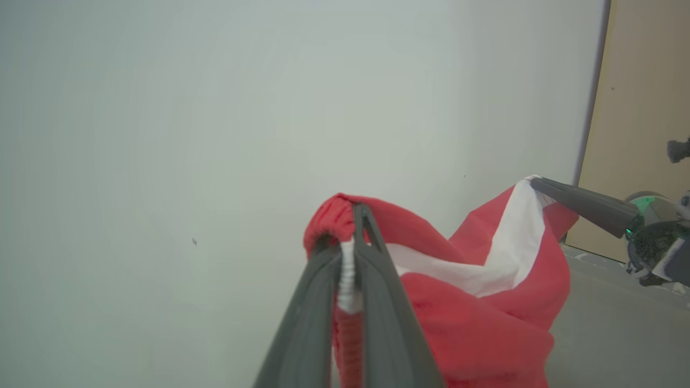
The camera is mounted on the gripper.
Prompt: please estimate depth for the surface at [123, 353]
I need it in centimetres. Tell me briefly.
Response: From the lens, the surface at [123, 353] is about 30.0 centimetres away.

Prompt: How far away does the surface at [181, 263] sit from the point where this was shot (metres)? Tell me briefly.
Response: The range from the camera to the surface at [181, 263] is 0.321 metres.

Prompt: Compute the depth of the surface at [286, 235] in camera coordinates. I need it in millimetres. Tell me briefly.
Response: The distance between the lens and the surface at [286, 235] is 398 millimetres.

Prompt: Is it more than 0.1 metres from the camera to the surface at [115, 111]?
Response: Yes

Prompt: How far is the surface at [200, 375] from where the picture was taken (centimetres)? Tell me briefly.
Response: The surface at [200, 375] lies at roughly 35.8 centimetres from the camera.

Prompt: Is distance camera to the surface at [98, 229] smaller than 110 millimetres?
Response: No

